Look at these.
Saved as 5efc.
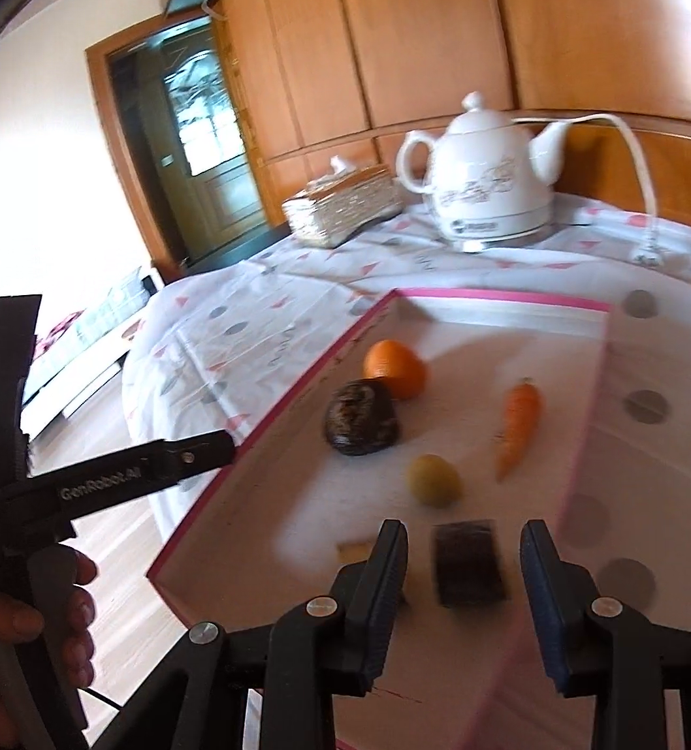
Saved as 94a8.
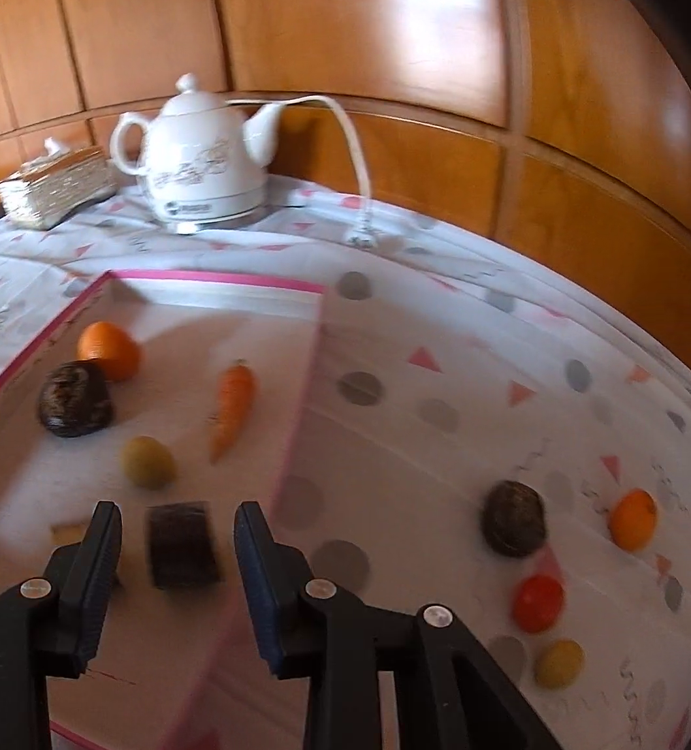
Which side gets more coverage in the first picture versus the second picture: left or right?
left
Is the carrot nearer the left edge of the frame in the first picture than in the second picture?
no
